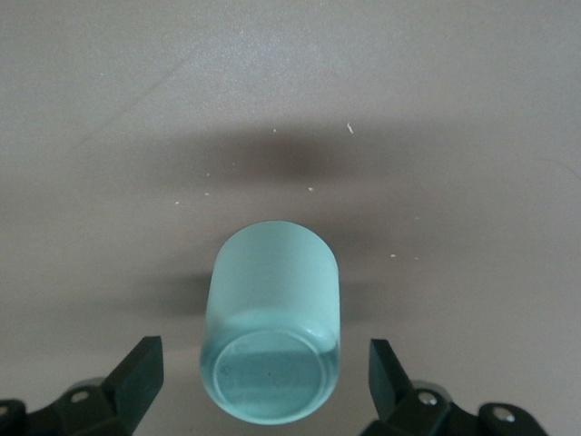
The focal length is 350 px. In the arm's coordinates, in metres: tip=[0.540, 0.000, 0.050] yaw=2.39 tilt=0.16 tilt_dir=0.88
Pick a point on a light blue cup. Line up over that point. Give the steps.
Light blue cup: at (269, 361)
Going straight down, the gripper lands at: (269, 347)
Error right in the image ≈ 0.001 m
Error up in the image ≈ 0.012 m (as if seen from straight overhead; perspective puts the point's pixel below the landing spot)
Image right, in the arm's axes = (cos(yaw), sin(yaw)) = (cos(2.39), sin(2.39)) = (-0.731, 0.683)
Image up, in the arm's axes = (-sin(yaw), cos(yaw)) = (-0.683, -0.731)
Move = error right × image right + error up × image up = 0.001 × (-0.731, 0.683) + 0.012 × (-0.683, -0.731) = (-0.009, -0.008) m
New position = tip + move = (0.540, 0.000) + (-0.009, -0.008) = (0.531, -0.008) m
Distance to move = √((-0.009)² + (-0.008)²) = 0.012 m
Lined up to begin with (within 0.02 m)? 0.012 < 0.02, so yes
